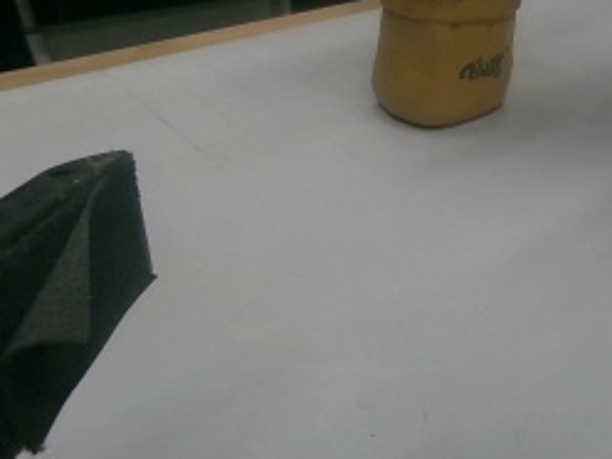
the surface at (80, 65) depth: 416 millimetres.
the surface at (521, 161) depth (from camera): 259 millimetres.
the pot at (447, 45) observed depth: 265 millimetres.
depth of the surface at (494, 250): 207 millimetres.
the surface at (122, 450) distance from lens: 155 millimetres.
the surface at (62, 287) depth from viewpoint: 72 millimetres.
the surface at (245, 289) depth: 201 millimetres.
